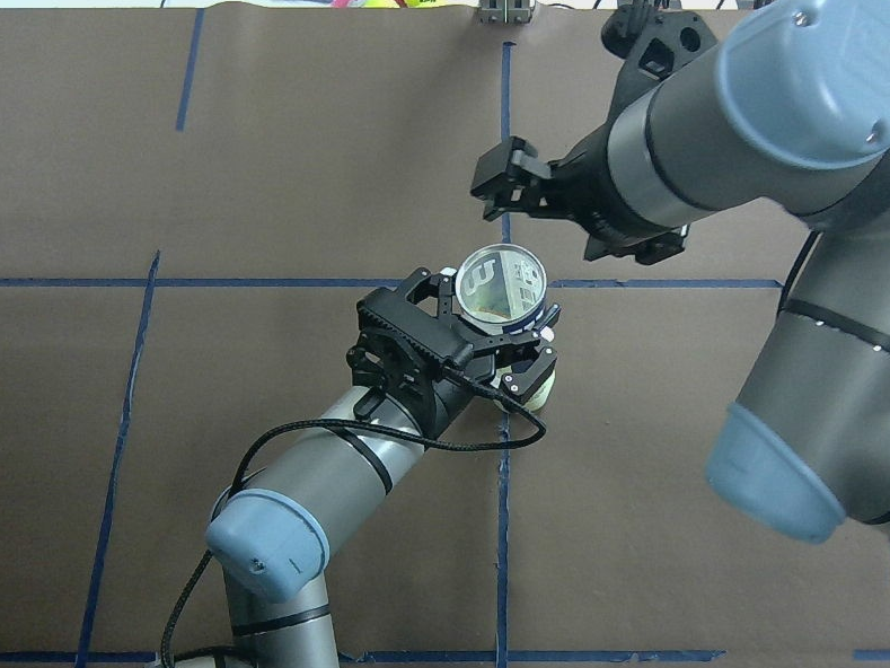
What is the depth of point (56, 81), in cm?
98.9
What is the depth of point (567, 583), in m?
0.782
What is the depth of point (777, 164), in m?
0.348
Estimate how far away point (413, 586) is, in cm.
77.9
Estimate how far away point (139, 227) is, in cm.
91.9
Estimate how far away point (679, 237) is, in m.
0.542
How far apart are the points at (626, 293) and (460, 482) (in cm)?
28.3
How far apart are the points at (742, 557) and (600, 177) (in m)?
0.483
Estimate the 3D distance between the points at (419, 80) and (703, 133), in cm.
71.4
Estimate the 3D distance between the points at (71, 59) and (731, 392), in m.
0.916
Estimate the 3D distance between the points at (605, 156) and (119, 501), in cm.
63.0
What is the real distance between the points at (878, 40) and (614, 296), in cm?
58.1
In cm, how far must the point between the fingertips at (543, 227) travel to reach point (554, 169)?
10.7
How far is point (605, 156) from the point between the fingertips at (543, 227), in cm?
16.4
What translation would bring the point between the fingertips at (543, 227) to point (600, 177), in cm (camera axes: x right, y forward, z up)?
2.9, -16.3, -0.2
